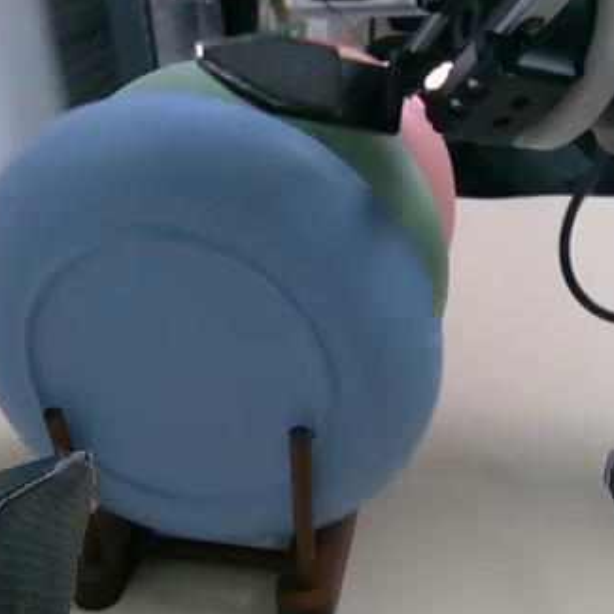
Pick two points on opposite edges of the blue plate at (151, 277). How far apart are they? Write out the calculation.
Physical size ≈ 17.2 cm
Edge pixels: (9, 166), (397, 468)
Apparent size = sqrt((397 - 9)^2 + (468 - 166)^2) = 492 px
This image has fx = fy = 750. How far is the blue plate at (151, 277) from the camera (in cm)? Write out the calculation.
Depth = focal length * physical size / apparent size = 750 * 17.2 / 492 = 26.2 cm
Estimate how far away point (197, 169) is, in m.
0.22
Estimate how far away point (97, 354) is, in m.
0.27
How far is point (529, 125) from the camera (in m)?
0.24
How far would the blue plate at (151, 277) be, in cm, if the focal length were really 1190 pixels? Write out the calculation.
Depth = focal length * physical size / apparent size = 1190 * 17.2 / 492 = 41.6 cm
